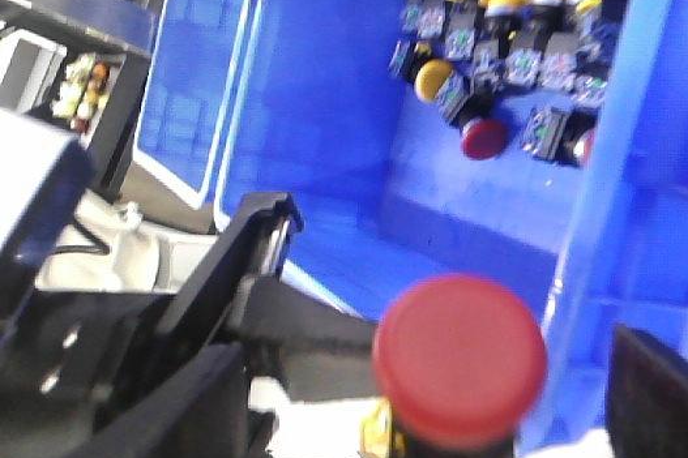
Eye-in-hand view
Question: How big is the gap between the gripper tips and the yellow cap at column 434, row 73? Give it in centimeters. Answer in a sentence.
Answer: Distance is 43.5 centimetres.

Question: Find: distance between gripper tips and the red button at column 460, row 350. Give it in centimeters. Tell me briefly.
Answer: About 1.9 centimetres straight-line.

